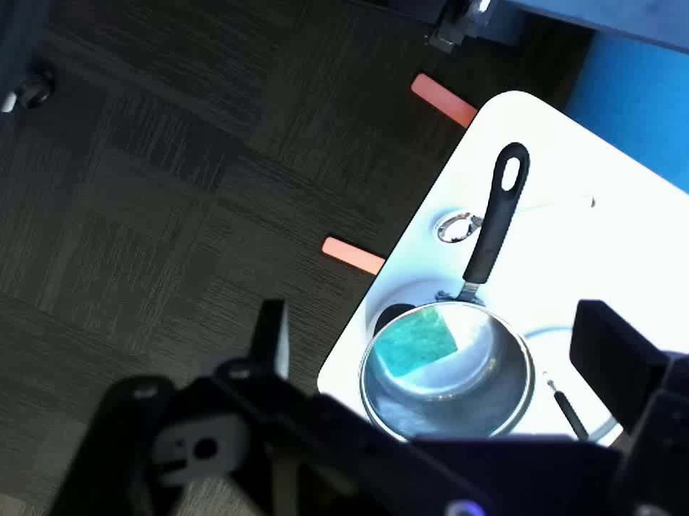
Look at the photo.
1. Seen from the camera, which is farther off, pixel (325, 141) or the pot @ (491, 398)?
Pixel (325, 141).
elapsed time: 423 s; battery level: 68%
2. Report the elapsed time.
The elapsed time is 423 s.
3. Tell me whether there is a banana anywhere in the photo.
No, there isn't.
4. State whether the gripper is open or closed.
The gripper is open.
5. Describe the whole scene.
A robot gripper looks down on a white surface holding a metal pan with a black handle, with a flat green piece visible in the pan. Some metal utensils lie nearby, and two reddish strips stick out from the surface's edge. The floor is dark and textured, and there is something bright blue in the upper right corner.
